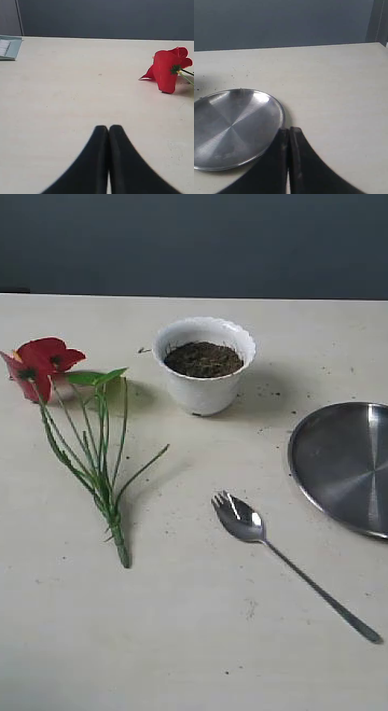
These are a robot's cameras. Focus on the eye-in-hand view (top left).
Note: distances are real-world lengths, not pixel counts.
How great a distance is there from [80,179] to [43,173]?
0.850ft

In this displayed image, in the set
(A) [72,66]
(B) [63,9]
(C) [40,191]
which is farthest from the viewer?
(B) [63,9]

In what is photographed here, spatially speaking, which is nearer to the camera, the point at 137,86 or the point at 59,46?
the point at 137,86

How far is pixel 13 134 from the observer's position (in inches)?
14.61

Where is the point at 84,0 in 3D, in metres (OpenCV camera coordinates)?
(-0.045, -0.336, 0.835)

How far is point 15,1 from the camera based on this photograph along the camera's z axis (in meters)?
0.911

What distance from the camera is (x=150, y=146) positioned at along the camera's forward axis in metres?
0.349

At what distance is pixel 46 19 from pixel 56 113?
59.8 cm

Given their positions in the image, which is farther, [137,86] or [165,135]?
[137,86]

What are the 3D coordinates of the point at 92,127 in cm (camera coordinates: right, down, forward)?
(-0.7, 4.7, 38.0)

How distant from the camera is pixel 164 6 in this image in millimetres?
813

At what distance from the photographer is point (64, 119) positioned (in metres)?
0.396

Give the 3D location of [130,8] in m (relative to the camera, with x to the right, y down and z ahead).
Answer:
(0.116, -0.306, 0.831)

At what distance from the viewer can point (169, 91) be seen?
1.453 ft

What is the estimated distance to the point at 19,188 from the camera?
0.300m

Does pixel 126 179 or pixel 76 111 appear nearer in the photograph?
pixel 126 179

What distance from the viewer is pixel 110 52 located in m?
0.594

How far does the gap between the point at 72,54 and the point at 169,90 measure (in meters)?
0.252

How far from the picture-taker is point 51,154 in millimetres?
340

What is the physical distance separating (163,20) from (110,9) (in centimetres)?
19.0

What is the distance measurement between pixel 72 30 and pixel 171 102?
1.935ft

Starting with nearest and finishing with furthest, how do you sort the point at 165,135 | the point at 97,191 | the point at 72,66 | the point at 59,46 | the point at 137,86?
the point at 97,191 → the point at 165,135 → the point at 137,86 → the point at 72,66 → the point at 59,46
